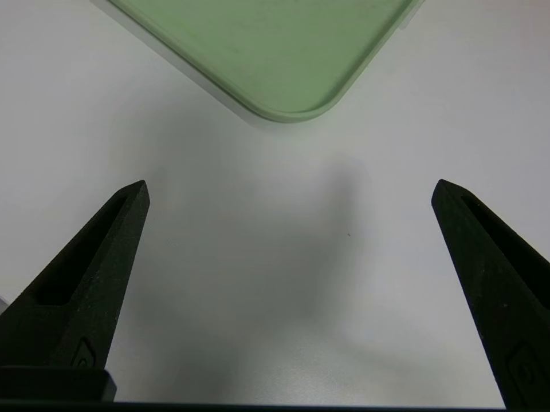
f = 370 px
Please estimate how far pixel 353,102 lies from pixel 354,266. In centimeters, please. They're about 9.3 cm apart.
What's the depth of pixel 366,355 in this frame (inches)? The depth is 7.2 in.
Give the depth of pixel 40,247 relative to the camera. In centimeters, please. It's roughly 16.5 cm from the lens.
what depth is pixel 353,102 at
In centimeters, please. Roughly 21.4 cm.
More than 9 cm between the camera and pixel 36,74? Yes
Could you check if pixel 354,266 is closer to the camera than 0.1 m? No
